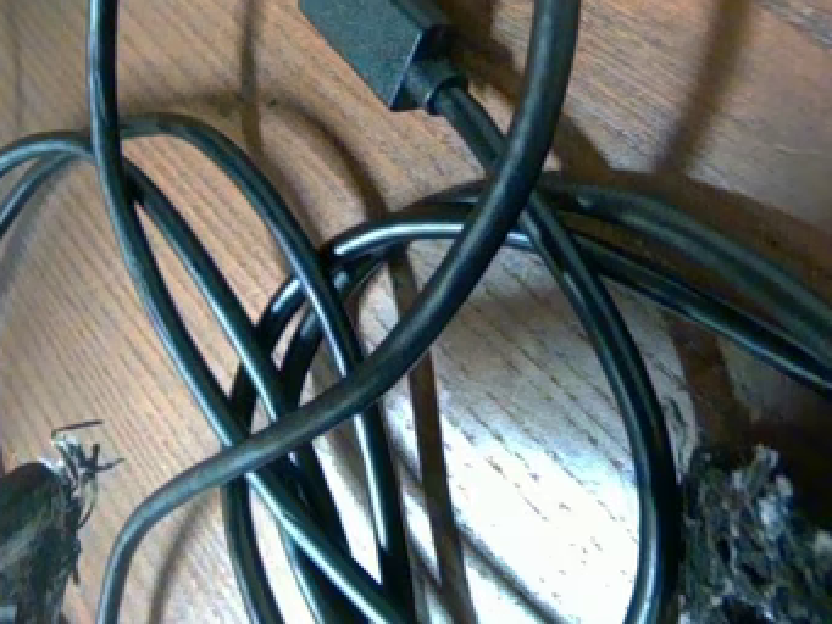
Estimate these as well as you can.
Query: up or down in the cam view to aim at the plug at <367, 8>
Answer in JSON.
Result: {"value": "up"}
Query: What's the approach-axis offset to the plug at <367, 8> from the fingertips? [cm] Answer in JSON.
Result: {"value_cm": 4.7}
